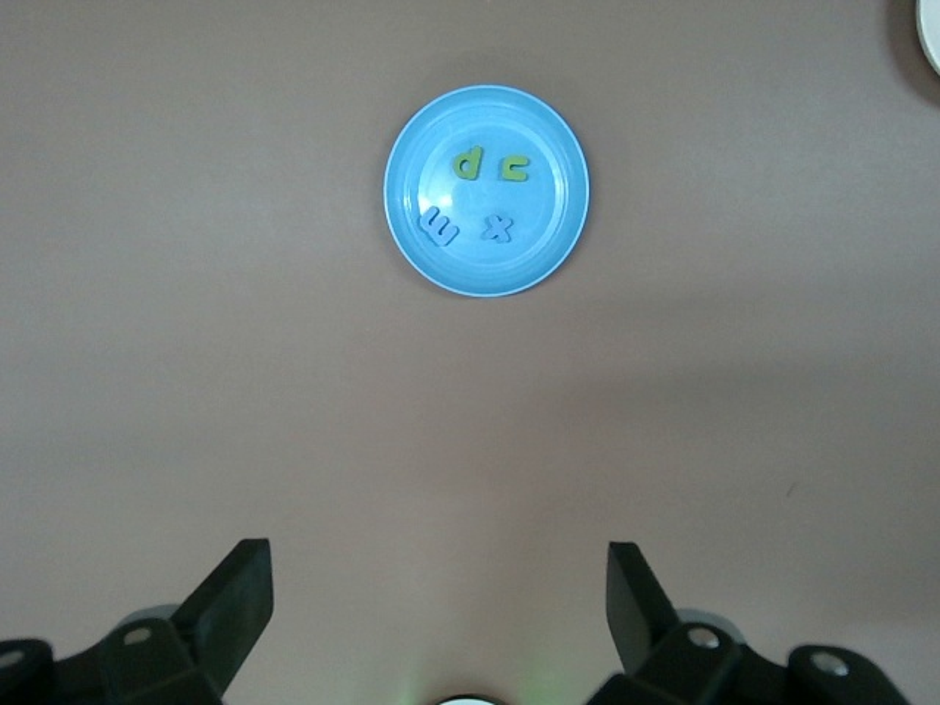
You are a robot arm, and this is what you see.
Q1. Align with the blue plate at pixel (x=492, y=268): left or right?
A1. right

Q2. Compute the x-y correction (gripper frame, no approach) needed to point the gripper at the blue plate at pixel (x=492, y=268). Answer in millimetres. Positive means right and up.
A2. 28, 118

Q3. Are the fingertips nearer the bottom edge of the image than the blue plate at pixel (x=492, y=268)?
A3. yes

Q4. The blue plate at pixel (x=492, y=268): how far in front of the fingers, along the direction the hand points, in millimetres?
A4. 429

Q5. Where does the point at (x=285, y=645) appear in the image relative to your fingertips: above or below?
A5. below

